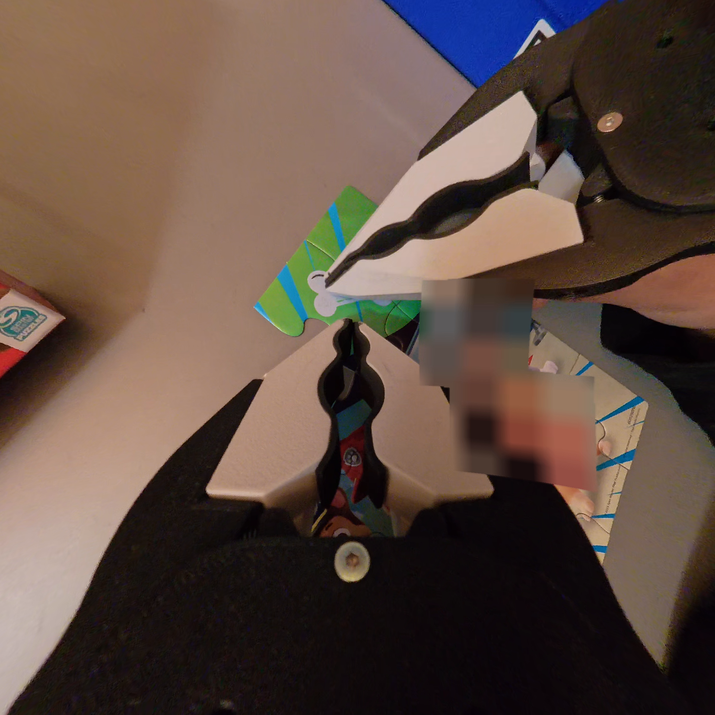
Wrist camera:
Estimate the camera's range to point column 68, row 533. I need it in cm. Approximately 11.3 centimetres.
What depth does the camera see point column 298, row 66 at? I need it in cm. Approximately 17.2 centimetres.
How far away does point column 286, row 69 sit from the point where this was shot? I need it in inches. Approximately 6.7 inches.
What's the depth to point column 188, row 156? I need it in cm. Approximately 14.8 centimetres.
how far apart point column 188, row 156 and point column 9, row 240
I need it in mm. Approximately 83 millimetres.
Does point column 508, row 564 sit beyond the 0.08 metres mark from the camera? No.
